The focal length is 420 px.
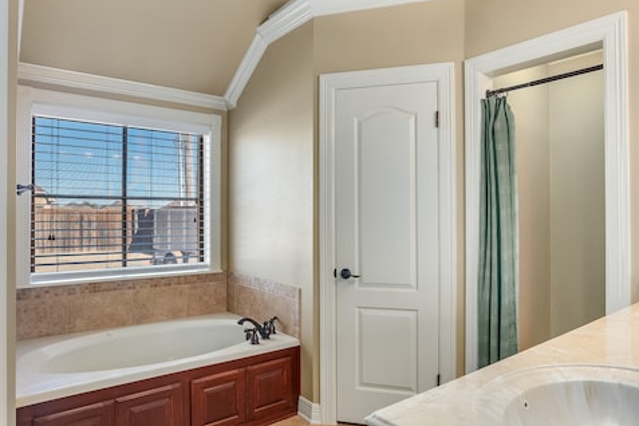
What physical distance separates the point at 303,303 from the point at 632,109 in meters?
2.06

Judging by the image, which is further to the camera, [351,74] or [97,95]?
[97,95]

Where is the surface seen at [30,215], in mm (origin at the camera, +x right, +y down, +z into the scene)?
(-1983, 19, 3030)

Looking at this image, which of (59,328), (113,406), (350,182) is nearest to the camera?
(113,406)

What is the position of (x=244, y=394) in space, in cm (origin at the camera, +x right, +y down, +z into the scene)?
(-45, 112, 258)

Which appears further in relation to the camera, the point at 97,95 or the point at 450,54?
the point at 97,95

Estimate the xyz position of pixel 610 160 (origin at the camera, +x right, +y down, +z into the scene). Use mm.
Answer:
(1274, -230, 1765)

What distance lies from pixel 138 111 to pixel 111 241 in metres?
1.05

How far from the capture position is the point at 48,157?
3175 millimetres

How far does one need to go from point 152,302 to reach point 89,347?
56 centimetres

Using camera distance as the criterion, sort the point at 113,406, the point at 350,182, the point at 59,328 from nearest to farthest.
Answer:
the point at 113,406 → the point at 350,182 → the point at 59,328

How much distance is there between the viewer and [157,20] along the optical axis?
2989mm

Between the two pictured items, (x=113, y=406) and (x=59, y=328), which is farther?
(x=59, y=328)

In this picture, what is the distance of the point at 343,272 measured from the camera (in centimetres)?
258

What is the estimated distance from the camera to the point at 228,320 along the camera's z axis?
11.2 feet

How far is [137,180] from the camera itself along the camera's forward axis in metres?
3.52

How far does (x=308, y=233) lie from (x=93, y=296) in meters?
1.75

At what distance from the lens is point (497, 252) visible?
222cm

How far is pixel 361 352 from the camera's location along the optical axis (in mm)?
2575

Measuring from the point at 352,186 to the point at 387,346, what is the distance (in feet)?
3.28

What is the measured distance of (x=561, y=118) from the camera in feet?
9.59

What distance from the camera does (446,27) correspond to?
242 cm

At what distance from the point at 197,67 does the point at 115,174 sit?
1064 mm
